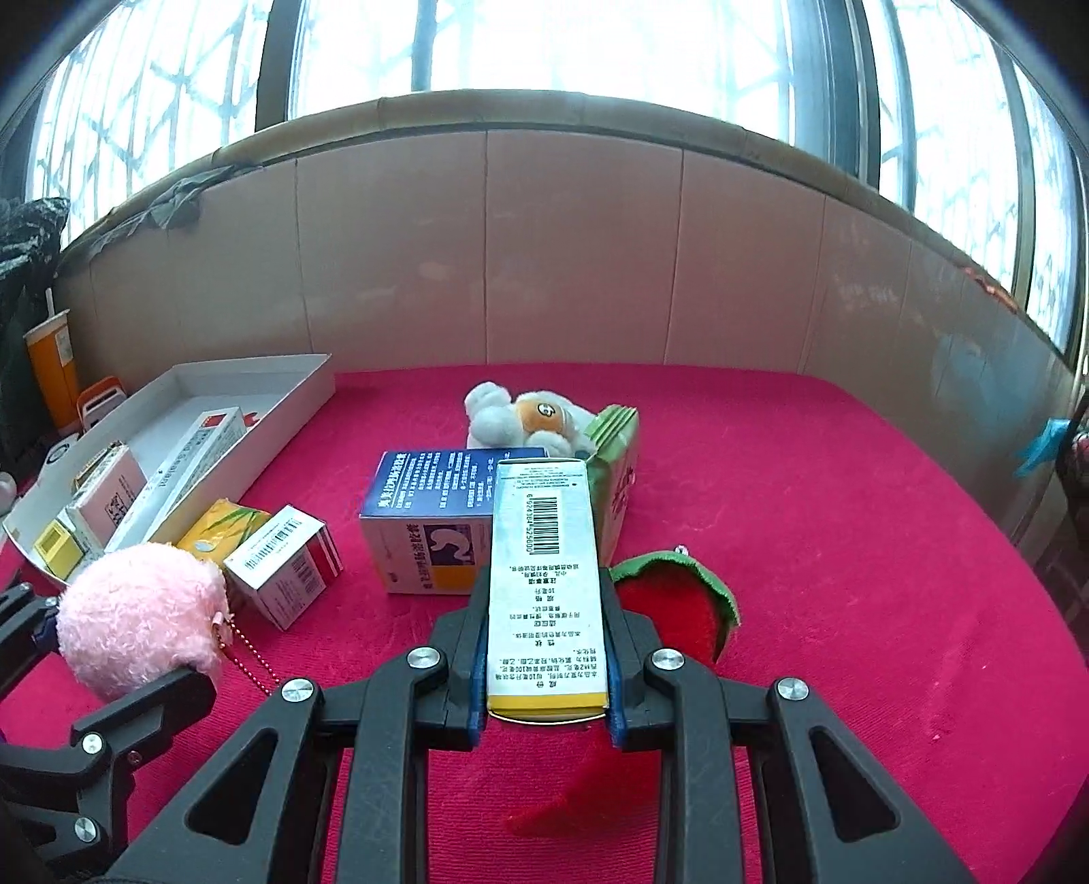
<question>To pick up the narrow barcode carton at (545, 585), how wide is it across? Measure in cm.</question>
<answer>I'd estimate 2.5 cm.</answer>
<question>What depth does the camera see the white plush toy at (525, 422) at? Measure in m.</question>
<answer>I'd say 0.208 m.</answer>
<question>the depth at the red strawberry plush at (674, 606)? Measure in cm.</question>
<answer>13.4 cm from the camera.</answer>
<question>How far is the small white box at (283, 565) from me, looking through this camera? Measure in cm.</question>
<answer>Roughly 15.6 cm.</answer>
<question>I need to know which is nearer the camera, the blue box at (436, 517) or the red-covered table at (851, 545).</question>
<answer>The blue box is the nearer one.</answer>
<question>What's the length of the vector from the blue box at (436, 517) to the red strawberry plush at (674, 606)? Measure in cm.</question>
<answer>About 9.4 cm apart.</answer>
